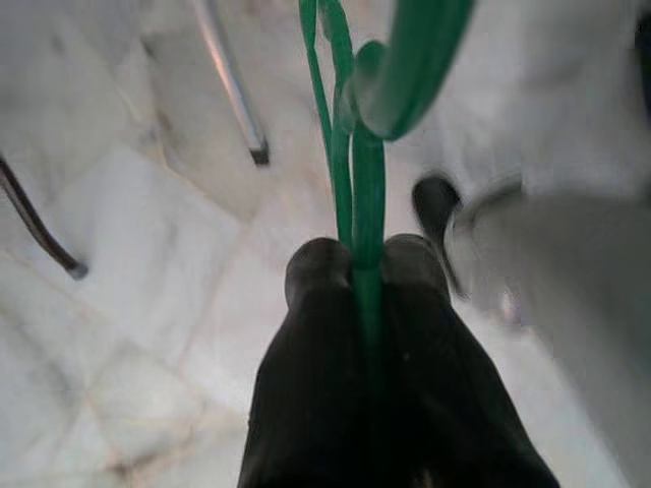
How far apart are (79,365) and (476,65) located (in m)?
0.81

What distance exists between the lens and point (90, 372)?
0.72m

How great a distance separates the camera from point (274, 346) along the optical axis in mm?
70

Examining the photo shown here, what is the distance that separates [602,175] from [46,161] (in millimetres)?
862

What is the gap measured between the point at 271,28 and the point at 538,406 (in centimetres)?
68.2

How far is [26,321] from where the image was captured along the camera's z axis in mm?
729

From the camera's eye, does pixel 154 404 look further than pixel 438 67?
Yes

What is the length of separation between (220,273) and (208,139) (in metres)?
0.21

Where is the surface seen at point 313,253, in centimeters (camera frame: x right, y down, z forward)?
(-0.3, 0.2, 8.5)

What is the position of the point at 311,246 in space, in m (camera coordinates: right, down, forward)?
(-0.003, 0.000, 0.089)

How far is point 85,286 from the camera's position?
0.70 meters

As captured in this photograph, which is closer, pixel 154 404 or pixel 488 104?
pixel 488 104

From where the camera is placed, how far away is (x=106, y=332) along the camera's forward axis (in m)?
0.70

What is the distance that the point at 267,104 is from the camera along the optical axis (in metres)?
0.61

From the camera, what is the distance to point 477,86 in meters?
0.57

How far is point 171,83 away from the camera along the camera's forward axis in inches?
24.76

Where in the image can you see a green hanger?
[358,153]

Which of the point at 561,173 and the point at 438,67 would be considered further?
the point at 561,173
